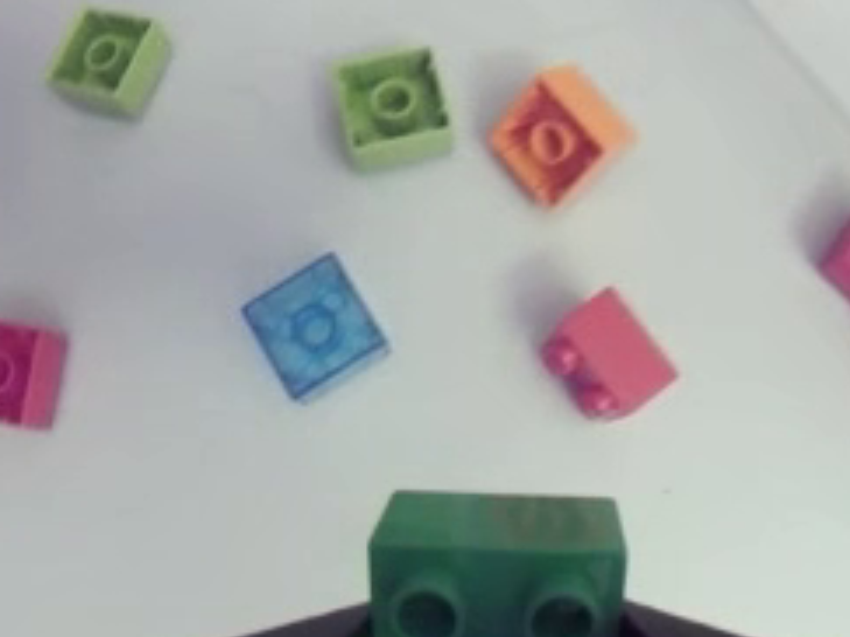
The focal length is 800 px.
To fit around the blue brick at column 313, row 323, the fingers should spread 1.2 inches.
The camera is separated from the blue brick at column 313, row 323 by 8.7 inches.
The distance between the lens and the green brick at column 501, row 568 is 3.6 inches.
